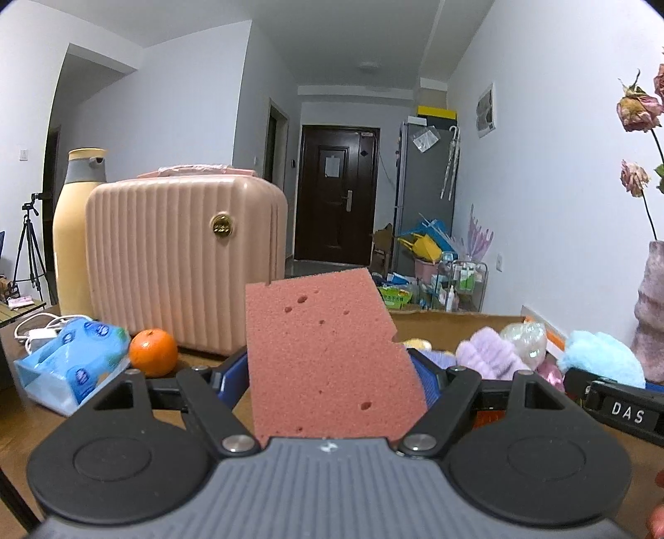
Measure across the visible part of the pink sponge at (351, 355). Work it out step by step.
Real size: about 6.7 cm
Edge pixels: (248, 360), (408, 353)
Size in pixels = sqrt((408 - 248)^2 + (360 - 353)^2) = 160 px
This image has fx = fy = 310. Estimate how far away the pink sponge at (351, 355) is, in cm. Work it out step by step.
Depth = focal length * real size / size in pixels = 310 * 6.7 / 160 = 13.0 cm
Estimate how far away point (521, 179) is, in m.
1.355
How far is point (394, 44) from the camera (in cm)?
251.7
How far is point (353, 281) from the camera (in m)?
0.160
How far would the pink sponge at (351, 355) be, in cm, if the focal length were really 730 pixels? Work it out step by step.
Depth = focal length * real size / size in pixels = 730 * 6.7 / 160 = 30.6 cm
